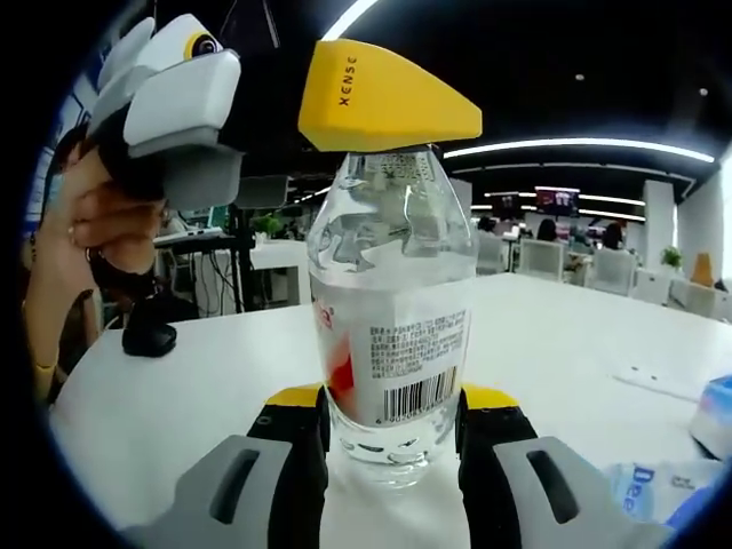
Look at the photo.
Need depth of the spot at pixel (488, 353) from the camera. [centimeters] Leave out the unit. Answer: 27.1
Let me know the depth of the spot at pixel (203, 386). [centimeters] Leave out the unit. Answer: 16.3
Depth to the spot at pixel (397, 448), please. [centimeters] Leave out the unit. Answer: 8.0
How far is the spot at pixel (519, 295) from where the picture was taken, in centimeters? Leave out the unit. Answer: 56.1
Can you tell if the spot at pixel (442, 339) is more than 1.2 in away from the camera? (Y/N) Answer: Y
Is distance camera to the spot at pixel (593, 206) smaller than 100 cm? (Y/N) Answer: N
